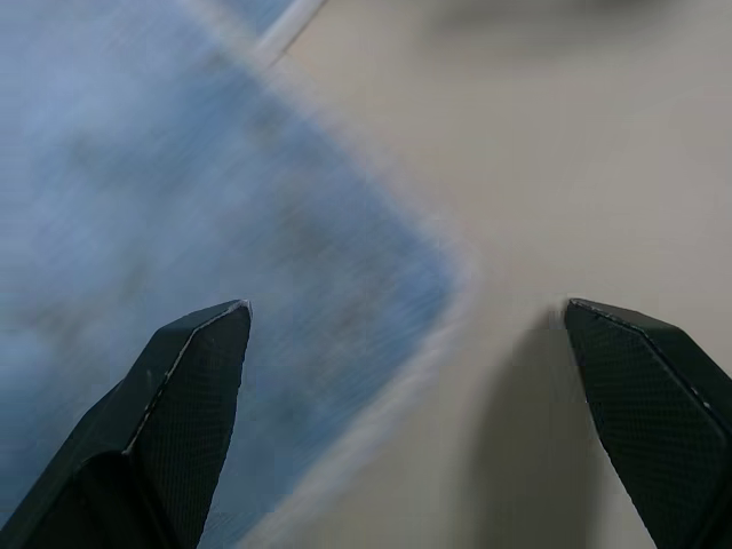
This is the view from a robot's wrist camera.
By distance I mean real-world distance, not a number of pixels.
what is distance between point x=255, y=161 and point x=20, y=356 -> roughly 0.073 m
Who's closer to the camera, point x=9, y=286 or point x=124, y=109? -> That would be point x=9, y=286.
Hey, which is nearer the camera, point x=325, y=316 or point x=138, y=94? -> Pretty sure it's point x=325, y=316.
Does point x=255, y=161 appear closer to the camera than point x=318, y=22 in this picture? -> Yes.
